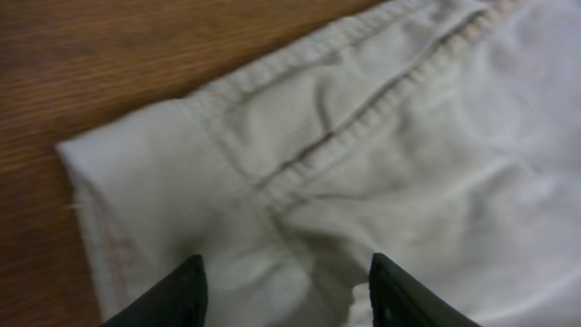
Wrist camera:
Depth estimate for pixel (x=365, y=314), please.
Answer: Roughly 11.9 cm.
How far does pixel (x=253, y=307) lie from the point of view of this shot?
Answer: About 11.6 cm.
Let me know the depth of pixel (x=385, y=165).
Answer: The depth is 14.4 cm.
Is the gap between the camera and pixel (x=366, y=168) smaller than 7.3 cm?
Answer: No.
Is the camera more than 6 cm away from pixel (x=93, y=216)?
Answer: Yes.
